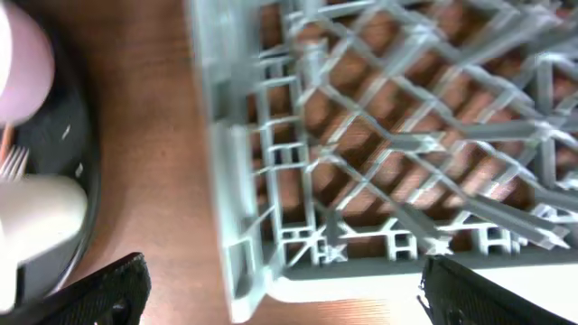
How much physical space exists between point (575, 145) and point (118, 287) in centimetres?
28.0

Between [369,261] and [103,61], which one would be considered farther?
[103,61]

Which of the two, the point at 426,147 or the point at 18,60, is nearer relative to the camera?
the point at 426,147

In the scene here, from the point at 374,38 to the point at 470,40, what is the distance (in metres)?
0.072

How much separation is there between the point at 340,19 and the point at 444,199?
0.165m

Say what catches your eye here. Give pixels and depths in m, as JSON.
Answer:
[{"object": "small white cup", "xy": [41, 220], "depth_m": 0.223}]

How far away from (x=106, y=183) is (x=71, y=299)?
251mm

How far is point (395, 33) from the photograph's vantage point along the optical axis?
229mm

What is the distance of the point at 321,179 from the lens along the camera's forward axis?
24.6cm

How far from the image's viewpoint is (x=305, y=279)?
0.224 m

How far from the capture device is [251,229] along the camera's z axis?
0.178 m

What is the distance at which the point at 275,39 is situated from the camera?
241mm

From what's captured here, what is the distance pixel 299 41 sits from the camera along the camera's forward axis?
0.236 metres

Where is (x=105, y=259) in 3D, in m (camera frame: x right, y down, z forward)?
(-0.178, 0.096, 0.286)

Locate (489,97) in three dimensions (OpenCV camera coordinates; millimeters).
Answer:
(156, -50, 223)

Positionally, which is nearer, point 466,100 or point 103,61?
point 466,100

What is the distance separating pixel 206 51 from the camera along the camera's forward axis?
149 mm

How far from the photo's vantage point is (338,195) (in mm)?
245
